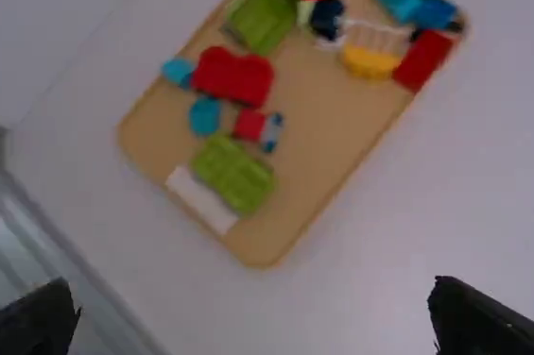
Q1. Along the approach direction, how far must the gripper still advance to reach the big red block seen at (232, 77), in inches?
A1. 14.3 inches

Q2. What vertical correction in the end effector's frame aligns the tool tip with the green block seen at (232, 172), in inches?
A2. 4.6 inches down

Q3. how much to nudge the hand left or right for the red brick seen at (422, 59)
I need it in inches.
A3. 7.3 inches to the right

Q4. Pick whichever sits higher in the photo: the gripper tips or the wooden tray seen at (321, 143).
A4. the wooden tray seen at (321, 143)

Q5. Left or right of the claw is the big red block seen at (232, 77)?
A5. left

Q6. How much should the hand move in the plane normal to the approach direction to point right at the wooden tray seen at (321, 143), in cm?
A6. 7.9 centimeters to the right, then 9.2 centimeters down

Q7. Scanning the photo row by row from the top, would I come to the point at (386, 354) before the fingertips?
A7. no

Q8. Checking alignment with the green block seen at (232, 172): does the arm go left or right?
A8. left

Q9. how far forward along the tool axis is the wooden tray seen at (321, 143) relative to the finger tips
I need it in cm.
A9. 32.1 centimeters

